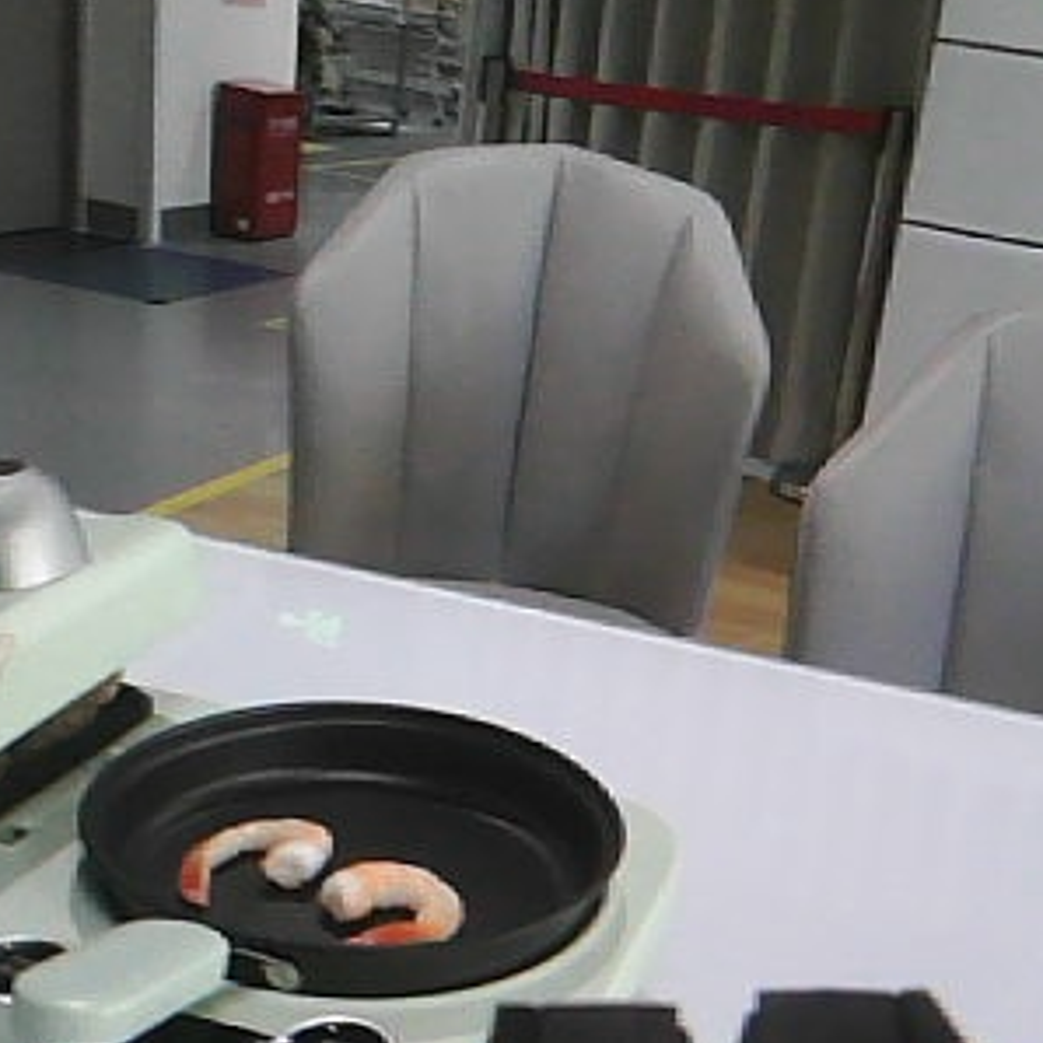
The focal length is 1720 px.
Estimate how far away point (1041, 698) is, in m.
1.360
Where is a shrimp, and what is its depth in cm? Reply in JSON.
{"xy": [362, 890], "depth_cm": 51.5}
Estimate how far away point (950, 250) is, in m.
3.264
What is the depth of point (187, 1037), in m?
0.443
